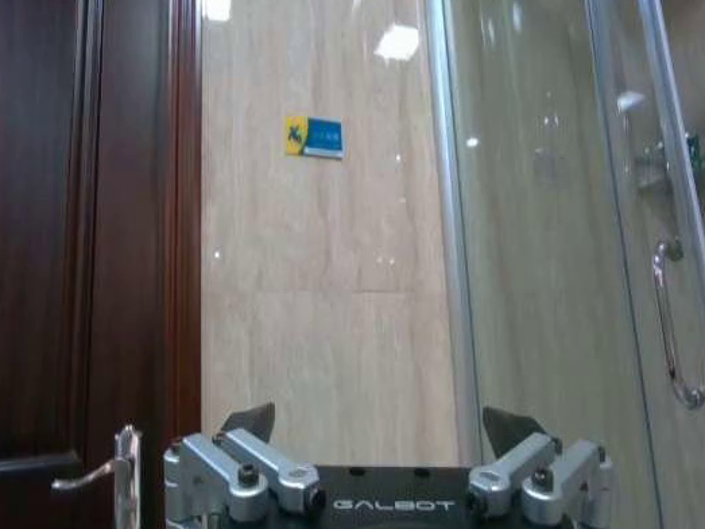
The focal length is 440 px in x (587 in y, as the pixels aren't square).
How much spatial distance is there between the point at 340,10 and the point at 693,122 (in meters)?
1.056

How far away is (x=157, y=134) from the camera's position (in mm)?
879

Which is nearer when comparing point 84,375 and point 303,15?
point 84,375

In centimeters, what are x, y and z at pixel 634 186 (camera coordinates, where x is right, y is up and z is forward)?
(42.3, 8.7, 64.6)

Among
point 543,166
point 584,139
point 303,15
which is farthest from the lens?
point 303,15

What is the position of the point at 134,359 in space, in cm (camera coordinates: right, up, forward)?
(-41.3, -13.6, 83.4)

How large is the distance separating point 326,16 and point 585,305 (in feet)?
2.248

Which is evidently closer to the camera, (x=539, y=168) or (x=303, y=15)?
(x=539, y=168)

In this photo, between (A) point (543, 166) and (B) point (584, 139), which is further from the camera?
(A) point (543, 166)

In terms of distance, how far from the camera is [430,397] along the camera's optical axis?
0.909 m

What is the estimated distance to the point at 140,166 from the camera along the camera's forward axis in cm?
89.3

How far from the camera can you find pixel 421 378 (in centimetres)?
90.9

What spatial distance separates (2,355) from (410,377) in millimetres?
757

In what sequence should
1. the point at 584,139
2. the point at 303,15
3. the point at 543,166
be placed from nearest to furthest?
the point at 584,139 < the point at 543,166 < the point at 303,15

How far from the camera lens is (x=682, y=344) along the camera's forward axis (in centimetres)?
57.6

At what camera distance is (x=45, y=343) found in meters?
0.802

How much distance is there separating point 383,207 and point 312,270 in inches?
7.49

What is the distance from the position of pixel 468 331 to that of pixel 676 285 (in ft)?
1.387

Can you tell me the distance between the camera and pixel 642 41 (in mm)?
636

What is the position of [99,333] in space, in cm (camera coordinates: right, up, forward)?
(-47.5, -9.8, 82.6)

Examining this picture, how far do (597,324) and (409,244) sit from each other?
1.257 ft

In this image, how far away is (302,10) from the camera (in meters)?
0.950

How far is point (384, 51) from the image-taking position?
0.999 m
